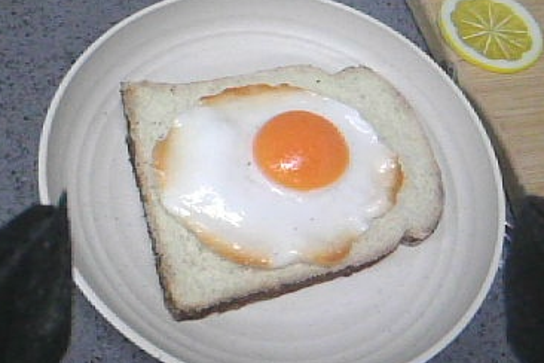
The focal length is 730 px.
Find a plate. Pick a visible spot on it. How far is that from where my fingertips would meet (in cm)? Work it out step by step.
Where the fingertips would meet: at (283, 288), depth ≈ 11.6 cm
Plate: at (339, 336), depth ≈ 29.3 cm
Forward = object depth - fingertip depth = 29.3 - 11.6 = 17.7 cm
Right of the fingertips ≈ 2.2 cm
Down from the fingertips ≈ 6.9 cm
Distance = √(forward² + right² + down²) = √(17.7² + 2.2² + 6.9²) = 19.1 cm
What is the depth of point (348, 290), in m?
0.308
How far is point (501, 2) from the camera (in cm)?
42.3
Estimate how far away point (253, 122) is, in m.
0.322
